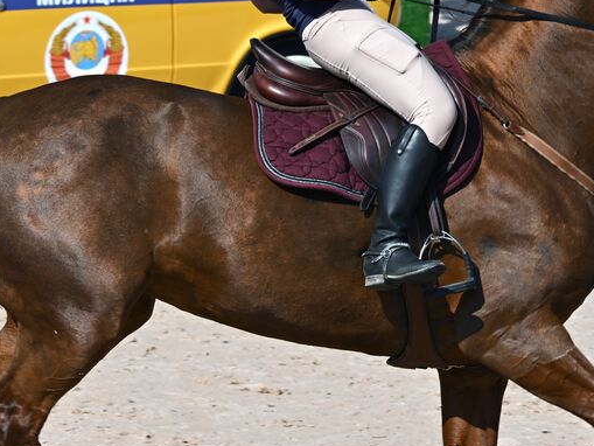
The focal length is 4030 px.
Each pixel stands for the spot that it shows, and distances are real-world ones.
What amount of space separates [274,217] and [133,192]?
47cm

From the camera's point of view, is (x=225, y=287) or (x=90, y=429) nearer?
(x=225, y=287)

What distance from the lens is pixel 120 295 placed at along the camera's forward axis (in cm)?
1244

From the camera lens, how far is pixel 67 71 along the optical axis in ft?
72.1

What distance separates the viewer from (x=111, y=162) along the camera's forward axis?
12.5m

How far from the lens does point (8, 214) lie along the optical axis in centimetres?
1243

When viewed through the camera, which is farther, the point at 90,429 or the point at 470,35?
the point at 90,429

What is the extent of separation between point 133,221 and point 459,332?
1.14 meters

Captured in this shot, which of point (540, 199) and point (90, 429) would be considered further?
point (90, 429)

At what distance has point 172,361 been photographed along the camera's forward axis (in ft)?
59.6

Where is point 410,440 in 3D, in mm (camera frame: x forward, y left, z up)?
(16292, -457, -878)

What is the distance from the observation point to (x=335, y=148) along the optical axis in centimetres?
1270

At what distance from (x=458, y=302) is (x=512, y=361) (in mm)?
253

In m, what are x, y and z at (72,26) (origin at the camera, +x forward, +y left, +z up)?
(21.97, 1.22, 1.07)

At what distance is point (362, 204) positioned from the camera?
12615mm

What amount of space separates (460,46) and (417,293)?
1.32m

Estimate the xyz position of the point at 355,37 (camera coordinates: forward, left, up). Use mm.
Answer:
(12661, -183, 581)

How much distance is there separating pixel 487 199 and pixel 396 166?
513 mm

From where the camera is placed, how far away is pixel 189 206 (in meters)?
12.6

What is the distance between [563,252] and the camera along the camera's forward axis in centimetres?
1289

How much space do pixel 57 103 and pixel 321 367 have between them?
218 inches
